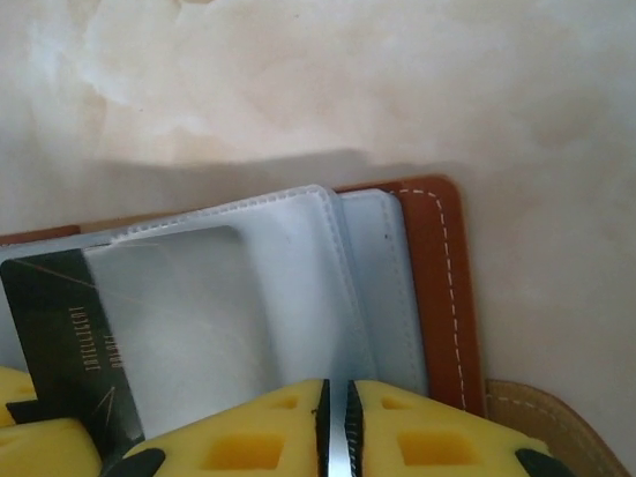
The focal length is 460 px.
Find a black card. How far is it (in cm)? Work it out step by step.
Position in the image: (68, 343)
Endpoints: (39, 255), (106, 458)
Apparent span = √((106 - 39)² + (458 - 255)²) = 214 px
Real span ≈ 4.9 cm
Distance from the camera = focal length · real span / apparent span = 460 · 4.9 / 214 = 10.5 cm
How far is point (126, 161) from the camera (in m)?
0.119
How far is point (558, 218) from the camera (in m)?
0.079
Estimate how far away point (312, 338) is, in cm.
9.5
